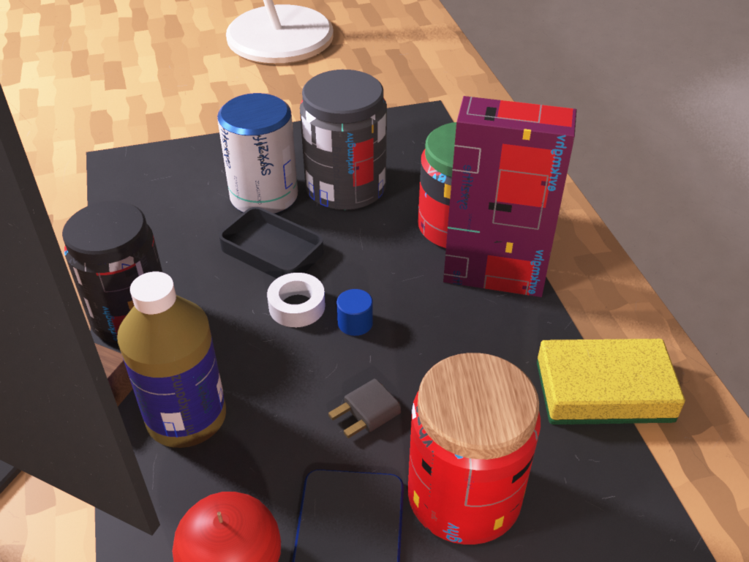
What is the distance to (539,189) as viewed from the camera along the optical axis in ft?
2.295

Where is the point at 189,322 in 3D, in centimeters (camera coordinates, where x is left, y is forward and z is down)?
(13.6, 60.0, 3.0)

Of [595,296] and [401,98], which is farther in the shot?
[401,98]

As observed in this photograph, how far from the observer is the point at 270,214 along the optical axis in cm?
84.8

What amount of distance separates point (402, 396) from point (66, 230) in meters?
0.315

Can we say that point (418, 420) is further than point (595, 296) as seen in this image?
No

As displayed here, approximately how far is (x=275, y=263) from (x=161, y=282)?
23.8 centimetres

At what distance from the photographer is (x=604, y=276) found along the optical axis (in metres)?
0.808

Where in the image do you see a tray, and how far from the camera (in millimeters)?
(271, 243), 837 millimeters

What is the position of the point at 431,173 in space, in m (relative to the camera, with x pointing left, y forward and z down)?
(-0.054, 0.783, -0.103)

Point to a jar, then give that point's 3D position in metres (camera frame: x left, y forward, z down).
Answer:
(344,138), at (0.030, 0.808, -0.141)

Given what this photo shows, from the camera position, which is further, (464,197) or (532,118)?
(464,197)

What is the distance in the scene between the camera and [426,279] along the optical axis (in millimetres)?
804

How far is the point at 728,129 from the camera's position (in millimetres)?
2493

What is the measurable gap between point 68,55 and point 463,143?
685mm

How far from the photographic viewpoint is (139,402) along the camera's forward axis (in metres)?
0.640

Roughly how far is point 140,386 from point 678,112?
2.331m

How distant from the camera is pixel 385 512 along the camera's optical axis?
24.14 inches

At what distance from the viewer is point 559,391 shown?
0.668 meters
